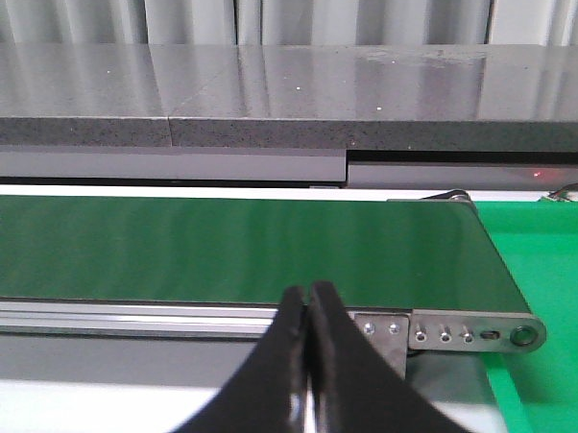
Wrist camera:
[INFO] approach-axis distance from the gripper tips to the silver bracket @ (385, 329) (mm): 151
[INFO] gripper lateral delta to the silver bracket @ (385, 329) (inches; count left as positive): -1.8
